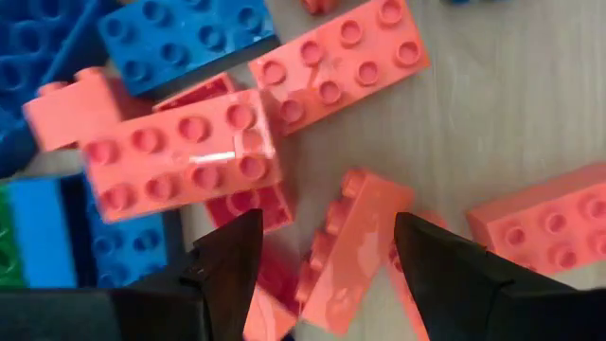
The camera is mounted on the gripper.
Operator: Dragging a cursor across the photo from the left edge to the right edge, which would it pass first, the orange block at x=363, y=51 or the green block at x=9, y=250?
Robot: the green block
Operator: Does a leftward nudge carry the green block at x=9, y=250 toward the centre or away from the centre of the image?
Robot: away from the centre
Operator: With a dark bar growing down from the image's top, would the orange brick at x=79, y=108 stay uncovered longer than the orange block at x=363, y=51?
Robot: yes
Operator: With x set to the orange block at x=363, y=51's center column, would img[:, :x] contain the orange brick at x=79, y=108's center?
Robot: yes
